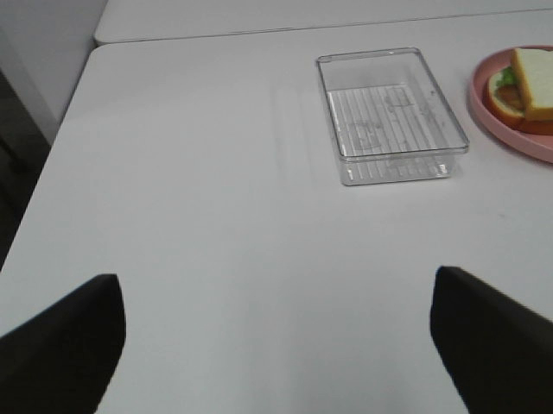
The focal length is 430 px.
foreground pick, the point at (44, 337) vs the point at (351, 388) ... the point at (44, 337)
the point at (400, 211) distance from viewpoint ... 0.444 m
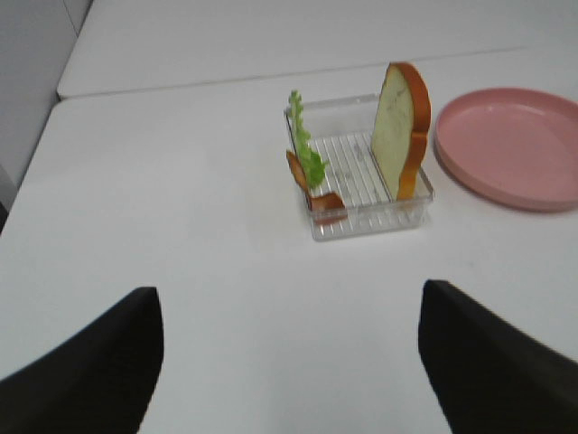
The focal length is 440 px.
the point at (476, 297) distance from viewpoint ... 0.430 m
